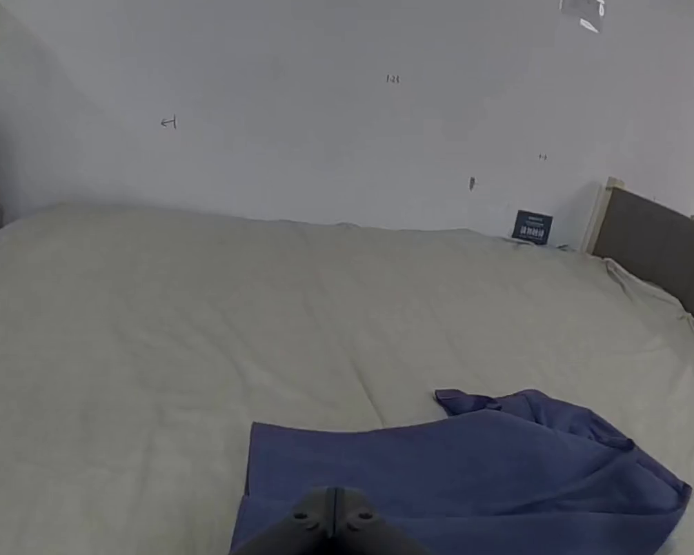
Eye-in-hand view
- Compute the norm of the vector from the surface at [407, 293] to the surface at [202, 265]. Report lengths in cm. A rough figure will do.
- About 40 cm.
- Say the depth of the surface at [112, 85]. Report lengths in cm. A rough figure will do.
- About 95 cm.
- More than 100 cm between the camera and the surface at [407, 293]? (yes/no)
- No.
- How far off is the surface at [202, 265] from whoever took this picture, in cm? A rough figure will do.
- About 73 cm.
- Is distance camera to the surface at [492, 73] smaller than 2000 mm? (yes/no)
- Yes.
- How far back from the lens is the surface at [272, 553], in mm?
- About 67 mm.
